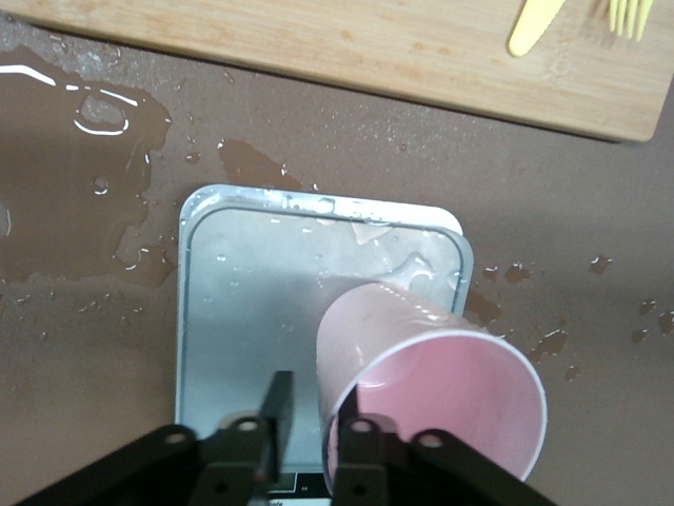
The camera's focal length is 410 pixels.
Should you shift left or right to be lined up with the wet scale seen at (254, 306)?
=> left
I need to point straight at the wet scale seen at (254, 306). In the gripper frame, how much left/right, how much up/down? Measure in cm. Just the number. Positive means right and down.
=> -3.1, -3.6
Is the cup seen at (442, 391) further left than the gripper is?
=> no
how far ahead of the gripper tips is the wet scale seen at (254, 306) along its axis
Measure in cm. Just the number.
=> 3.4
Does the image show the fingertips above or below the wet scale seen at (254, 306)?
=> below
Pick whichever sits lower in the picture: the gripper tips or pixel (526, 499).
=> pixel (526, 499)
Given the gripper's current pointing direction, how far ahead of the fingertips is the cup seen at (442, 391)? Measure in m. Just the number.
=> 0.030
